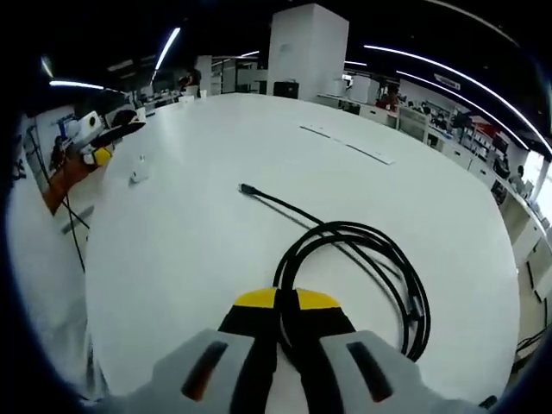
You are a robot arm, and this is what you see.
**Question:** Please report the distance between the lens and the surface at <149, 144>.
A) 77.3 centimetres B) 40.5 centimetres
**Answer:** B)

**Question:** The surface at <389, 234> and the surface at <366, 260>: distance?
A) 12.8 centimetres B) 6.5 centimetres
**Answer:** B)

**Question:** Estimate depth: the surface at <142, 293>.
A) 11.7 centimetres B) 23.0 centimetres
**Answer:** A)

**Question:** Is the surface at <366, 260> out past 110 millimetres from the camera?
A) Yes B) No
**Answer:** A)

